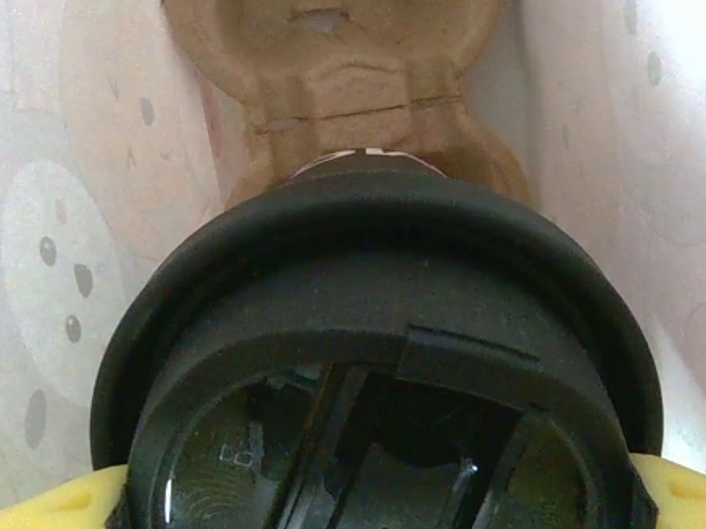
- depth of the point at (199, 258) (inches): 3.4
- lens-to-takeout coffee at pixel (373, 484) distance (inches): 3.2
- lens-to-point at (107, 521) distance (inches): 3.1
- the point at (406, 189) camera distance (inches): 3.4
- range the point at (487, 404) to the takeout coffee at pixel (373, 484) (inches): 0.7
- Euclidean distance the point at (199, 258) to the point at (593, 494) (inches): 2.4
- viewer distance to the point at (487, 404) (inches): 3.1
